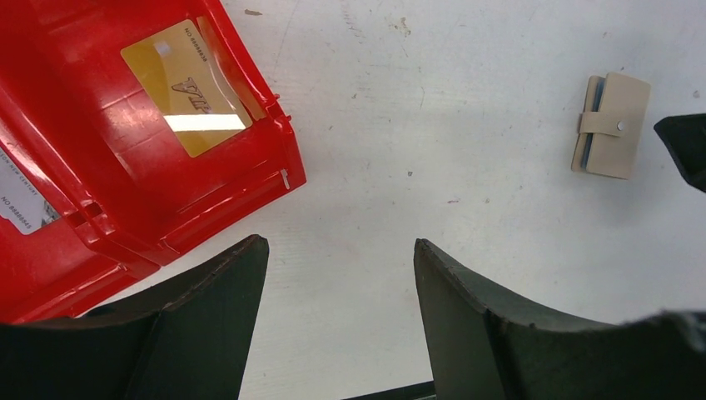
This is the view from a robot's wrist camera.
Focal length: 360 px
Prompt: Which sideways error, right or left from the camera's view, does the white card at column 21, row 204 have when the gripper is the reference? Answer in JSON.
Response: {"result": "left"}

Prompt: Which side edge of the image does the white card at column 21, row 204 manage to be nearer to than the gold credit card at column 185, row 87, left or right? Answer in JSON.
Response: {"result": "left"}

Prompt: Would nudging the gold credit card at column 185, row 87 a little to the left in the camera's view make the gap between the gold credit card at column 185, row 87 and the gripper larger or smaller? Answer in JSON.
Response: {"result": "larger"}

